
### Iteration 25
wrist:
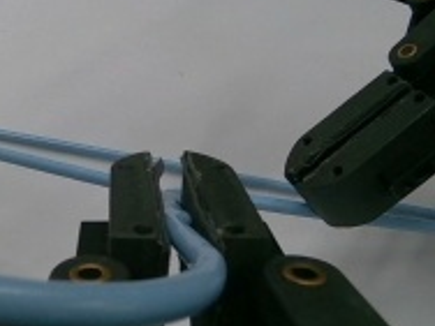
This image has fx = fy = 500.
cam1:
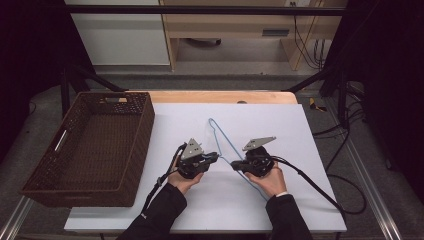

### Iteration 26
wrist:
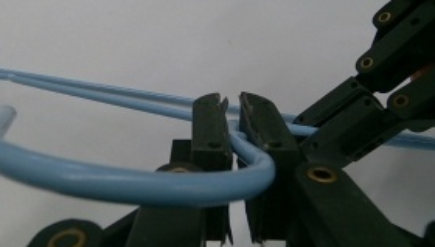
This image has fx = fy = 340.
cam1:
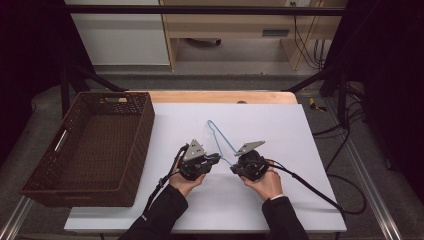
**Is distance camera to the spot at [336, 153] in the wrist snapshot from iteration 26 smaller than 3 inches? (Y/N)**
N


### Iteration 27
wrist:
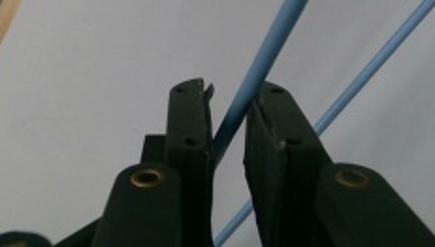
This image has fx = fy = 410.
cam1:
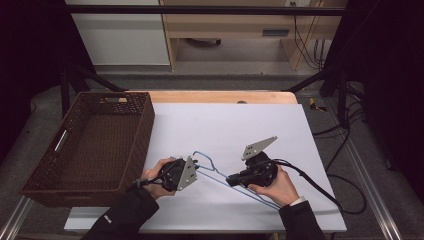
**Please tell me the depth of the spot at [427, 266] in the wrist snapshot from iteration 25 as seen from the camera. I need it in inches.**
Maybe 8.8 inches.

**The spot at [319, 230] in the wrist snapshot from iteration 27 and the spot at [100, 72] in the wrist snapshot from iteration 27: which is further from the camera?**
The farther one is the spot at [100, 72] in the wrist snapshot from iteration 27.

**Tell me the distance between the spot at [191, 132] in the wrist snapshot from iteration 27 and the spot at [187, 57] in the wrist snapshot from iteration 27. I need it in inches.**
Estimated: 6.5 inches.

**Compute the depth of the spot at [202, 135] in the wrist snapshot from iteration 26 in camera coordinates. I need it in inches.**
It's 3.5 inches away.

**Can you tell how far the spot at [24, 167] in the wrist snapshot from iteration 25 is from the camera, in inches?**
The depth is 8.3 inches.

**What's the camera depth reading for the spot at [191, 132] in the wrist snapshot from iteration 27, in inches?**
Somewhere near 3.4 inches.

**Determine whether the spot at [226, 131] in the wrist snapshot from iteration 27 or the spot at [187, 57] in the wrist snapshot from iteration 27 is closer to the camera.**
Closer: the spot at [226, 131] in the wrist snapshot from iteration 27

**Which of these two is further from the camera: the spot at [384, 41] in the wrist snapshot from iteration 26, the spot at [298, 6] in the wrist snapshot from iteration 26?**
The spot at [298, 6] in the wrist snapshot from iteration 26, I'd say.

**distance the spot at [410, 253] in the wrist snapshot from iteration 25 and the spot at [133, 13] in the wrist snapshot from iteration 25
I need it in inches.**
Roughly 8.6 inches in a straight line.

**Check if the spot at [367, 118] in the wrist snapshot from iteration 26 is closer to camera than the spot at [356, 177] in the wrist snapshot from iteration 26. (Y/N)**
Y

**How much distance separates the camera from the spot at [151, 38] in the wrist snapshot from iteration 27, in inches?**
Roughly 10.6 inches.

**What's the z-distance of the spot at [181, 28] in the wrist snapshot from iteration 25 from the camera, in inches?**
The camera is 12.9 inches from the spot at [181, 28] in the wrist snapshot from iteration 25.

